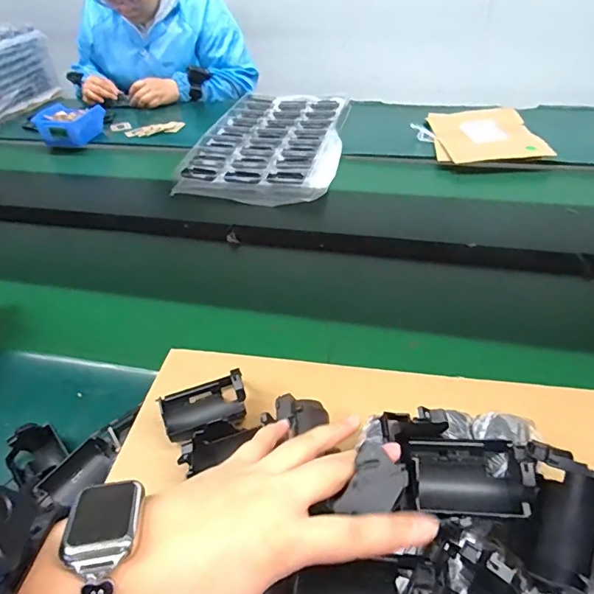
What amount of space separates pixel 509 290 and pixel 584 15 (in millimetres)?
2258

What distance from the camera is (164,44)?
140.4cm

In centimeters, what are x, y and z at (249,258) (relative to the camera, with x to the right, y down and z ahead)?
(-8.3, -6.8, 80.8)

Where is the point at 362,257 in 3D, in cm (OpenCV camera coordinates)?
(11.1, -6.7, 78.4)

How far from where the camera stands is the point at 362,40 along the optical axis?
8.337 feet

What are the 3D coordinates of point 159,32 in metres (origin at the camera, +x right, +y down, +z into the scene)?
(-0.417, -0.801, 1.399)

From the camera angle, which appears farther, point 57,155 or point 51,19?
point 51,19

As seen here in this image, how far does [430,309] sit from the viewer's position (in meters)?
0.770

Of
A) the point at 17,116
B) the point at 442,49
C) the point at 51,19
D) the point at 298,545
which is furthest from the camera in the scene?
the point at 442,49

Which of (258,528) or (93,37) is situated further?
(93,37)

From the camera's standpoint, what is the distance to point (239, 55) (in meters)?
1.441

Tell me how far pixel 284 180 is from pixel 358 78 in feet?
6.813

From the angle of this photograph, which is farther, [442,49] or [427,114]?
[442,49]

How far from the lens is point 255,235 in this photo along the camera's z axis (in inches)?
31.23

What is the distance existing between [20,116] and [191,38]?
0.561 metres

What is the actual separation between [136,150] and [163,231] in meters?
0.442

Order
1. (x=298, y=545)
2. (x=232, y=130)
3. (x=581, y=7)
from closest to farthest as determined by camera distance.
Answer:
(x=298, y=545), (x=232, y=130), (x=581, y=7)

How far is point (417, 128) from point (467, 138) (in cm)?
12.1

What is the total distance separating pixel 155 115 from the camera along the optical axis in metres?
1.379

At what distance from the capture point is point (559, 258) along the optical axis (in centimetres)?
72.3

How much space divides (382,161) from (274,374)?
0.717 meters

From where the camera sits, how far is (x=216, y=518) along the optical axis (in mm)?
224

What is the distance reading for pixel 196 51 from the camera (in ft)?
4.579
